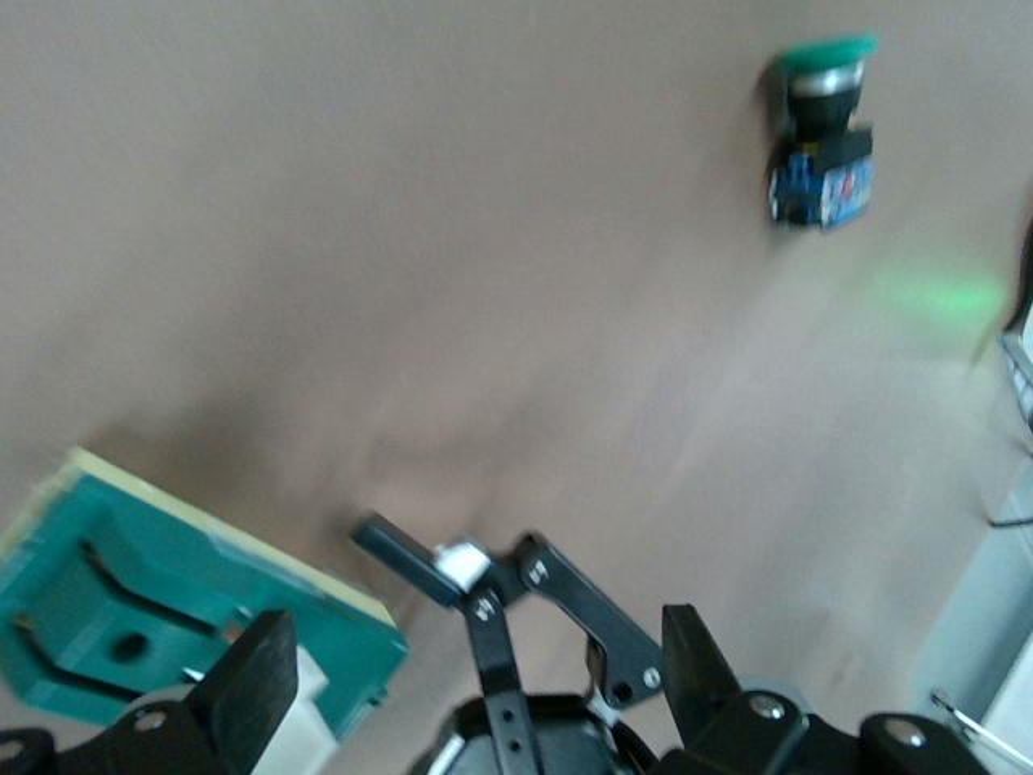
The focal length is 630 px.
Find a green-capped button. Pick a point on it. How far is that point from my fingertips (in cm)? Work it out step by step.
Where the fingertips would meet: pixel (479, 617), depth ≈ 16.4 cm
Green-capped button: pixel (825, 138), depth ≈ 26.8 cm
Forward = object depth - fingertip depth = 26.8 - 16.4 = 10.4 cm
Right of the fingertips ≈ 14.3 cm
Down from the fingertips ≈ -16.9 cm
Distance = sqrt(forward^2 + right^2 + down^2) = sqrt(10.4^2 + 14.3^2 + (-16.9)^2) = 24.5 cm
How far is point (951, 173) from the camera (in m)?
0.379
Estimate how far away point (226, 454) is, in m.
0.194
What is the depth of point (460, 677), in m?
0.273
